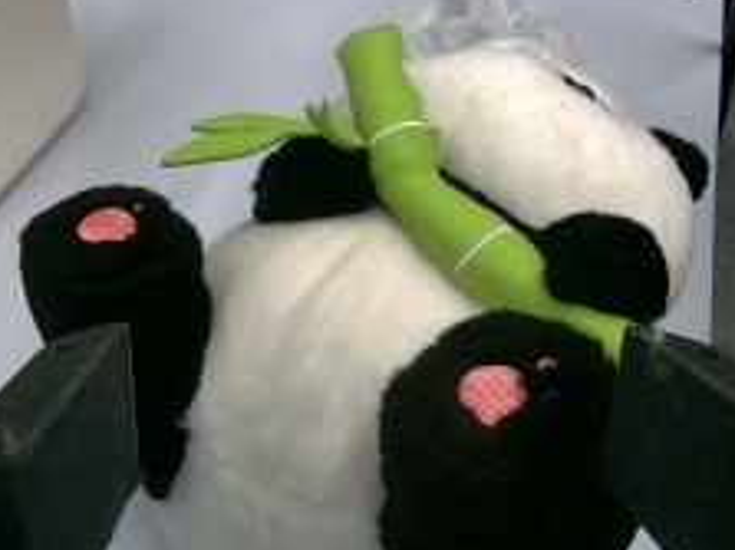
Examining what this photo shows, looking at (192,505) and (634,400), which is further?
(192,505)

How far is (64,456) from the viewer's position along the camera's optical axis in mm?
74

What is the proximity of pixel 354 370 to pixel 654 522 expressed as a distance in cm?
8.2

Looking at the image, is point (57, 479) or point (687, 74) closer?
point (57, 479)

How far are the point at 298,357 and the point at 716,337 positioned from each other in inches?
45.36

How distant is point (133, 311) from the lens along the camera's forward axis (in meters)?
0.165

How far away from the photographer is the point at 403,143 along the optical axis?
0.188 meters

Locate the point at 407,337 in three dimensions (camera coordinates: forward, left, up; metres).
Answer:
(0.166, -0.009, -0.015)

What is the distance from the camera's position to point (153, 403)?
6.75 inches

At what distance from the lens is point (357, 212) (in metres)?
0.195

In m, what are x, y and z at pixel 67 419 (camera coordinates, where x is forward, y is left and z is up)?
(0.075, 0.033, -0.016)

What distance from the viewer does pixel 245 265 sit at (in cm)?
18.8

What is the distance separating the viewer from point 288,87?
0.398 meters

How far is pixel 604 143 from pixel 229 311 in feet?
0.392

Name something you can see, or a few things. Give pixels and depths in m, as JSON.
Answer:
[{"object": "panda", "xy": [387, 423], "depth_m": 0.137}]

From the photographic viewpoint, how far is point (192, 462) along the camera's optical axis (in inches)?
6.84

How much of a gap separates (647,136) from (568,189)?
43 mm

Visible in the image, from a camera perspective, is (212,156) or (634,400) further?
(212,156)
